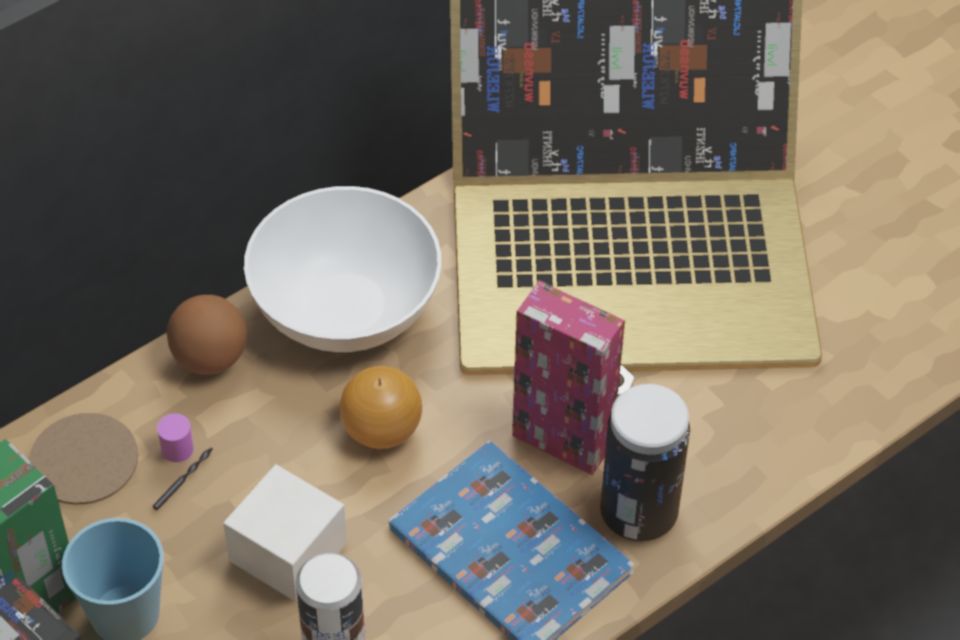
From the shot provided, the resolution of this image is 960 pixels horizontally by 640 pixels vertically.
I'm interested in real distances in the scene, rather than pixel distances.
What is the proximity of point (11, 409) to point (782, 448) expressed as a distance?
33.89 inches

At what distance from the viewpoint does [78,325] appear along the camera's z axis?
2.366 metres

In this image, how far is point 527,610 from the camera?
1.898 m

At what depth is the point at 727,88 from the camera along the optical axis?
7.111 feet

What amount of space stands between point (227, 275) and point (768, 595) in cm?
74.3

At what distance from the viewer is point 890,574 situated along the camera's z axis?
264.8cm

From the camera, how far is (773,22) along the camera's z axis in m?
2.145

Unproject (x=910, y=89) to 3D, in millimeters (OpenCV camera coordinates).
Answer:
(446, -239, 2298)

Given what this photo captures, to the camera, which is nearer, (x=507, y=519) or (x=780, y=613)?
(x=507, y=519)

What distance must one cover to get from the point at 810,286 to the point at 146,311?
74.6cm

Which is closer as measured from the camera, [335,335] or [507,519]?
[507,519]

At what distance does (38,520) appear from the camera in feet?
5.906

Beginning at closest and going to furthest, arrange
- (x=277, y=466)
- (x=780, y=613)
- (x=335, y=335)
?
(x=277, y=466), (x=335, y=335), (x=780, y=613)

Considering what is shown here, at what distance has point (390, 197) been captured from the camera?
2112 mm

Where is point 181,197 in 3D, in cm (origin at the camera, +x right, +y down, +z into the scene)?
(-31.4, -12.9, 233.7)

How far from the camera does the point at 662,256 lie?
214.2 cm

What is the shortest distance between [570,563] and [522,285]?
1.026ft
